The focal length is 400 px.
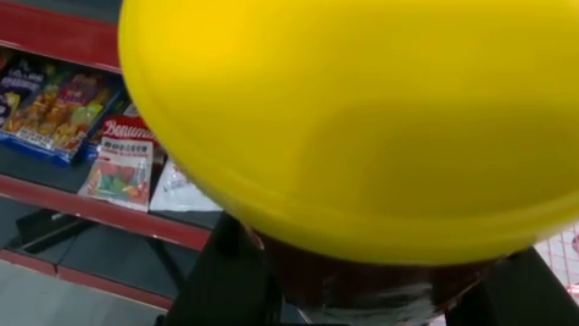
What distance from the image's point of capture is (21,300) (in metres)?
1.136

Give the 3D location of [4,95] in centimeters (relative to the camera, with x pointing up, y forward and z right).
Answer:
(13.1, 83.3, -55.0)

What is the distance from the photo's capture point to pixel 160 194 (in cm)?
70.9

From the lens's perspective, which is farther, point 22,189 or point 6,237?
point 6,237

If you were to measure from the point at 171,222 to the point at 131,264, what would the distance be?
0.442m

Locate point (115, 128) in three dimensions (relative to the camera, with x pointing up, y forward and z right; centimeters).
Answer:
(6.2, 75.3, -31.0)

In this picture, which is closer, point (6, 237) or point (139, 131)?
point (139, 131)

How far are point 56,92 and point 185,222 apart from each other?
1.222 feet

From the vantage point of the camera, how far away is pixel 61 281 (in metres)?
1.148

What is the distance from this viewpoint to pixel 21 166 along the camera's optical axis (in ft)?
2.483

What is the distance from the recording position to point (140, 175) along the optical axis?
0.718 metres

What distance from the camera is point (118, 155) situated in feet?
2.401

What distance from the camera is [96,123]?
2.544 ft

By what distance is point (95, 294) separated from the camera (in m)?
1.125

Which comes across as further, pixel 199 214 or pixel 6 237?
pixel 6 237

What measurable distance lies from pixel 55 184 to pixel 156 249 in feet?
1.291

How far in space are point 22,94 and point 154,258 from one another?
474 mm

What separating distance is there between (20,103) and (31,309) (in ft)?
1.969

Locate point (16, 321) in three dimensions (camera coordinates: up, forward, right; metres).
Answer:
(-0.403, 1.117, -0.693)

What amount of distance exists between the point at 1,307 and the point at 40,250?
19.5 centimetres

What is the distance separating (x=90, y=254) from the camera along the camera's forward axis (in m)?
1.081
